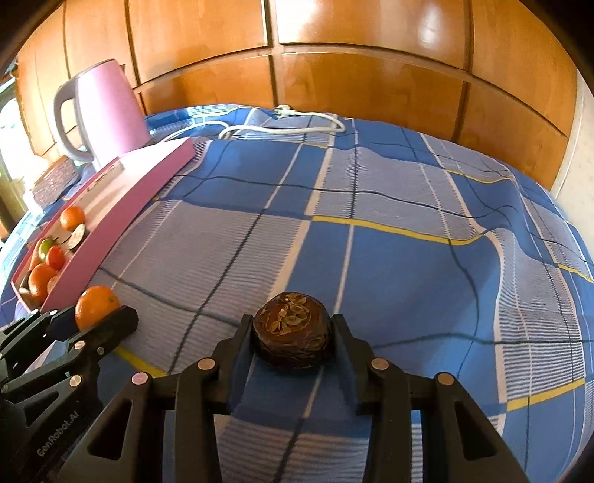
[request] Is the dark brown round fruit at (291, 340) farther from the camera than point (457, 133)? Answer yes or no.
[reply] no
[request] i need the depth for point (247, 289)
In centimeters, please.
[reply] about 14.4 cm
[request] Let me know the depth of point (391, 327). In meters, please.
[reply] about 0.121 m
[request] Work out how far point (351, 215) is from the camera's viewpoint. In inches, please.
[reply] about 7.6 in
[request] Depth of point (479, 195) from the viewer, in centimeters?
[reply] about 21.5 cm
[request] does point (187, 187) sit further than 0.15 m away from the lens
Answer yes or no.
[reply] yes
